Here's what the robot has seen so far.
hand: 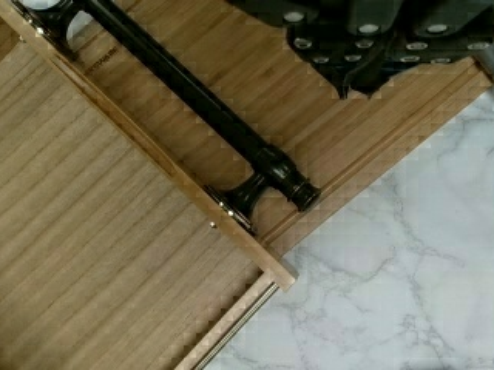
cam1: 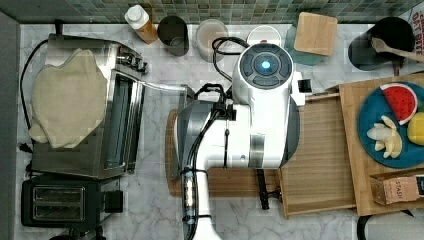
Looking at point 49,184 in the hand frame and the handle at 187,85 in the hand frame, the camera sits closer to the handle at 187,85 in the hand frame.
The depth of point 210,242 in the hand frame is 42.9 cm.
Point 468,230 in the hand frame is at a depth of 42.5 cm.
